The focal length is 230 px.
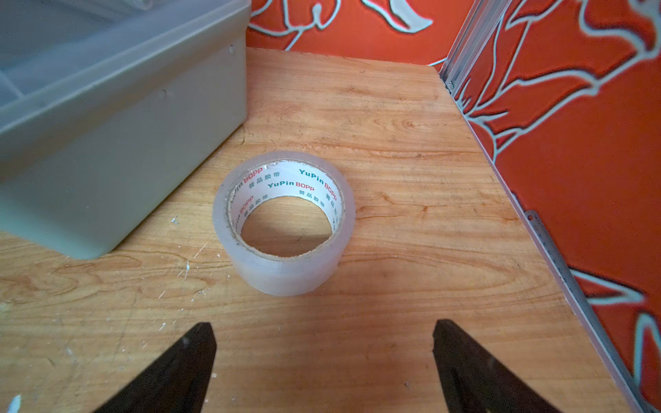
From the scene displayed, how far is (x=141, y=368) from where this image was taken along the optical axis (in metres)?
0.138

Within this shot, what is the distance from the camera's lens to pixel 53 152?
10.7 centimetres

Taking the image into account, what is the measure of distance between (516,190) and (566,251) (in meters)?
0.086

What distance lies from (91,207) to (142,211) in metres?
0.039

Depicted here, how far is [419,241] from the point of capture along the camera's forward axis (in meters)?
0.211

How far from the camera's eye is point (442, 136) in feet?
1.011

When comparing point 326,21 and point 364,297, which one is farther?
point 326,21

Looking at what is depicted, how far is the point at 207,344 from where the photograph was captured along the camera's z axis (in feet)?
0.303

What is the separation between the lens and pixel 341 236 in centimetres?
15.5

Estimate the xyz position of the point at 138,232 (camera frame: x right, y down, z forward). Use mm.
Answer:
(-145, 23, 181)

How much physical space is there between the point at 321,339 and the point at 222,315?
69 millimetres

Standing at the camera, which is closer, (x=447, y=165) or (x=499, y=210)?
(x=499, y=210)

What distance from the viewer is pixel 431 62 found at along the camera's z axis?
0.429 metres

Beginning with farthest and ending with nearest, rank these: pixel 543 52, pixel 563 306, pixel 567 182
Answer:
pixel 543 52
pixel 567 182
pixel 563 306

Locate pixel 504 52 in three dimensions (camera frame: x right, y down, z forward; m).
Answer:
(0.260, -0.198, 0.331)

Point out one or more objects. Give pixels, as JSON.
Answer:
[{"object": "clear tape roll", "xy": [285, 221]}]

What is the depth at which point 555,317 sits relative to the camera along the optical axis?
0.192m

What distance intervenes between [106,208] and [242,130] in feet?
0.467
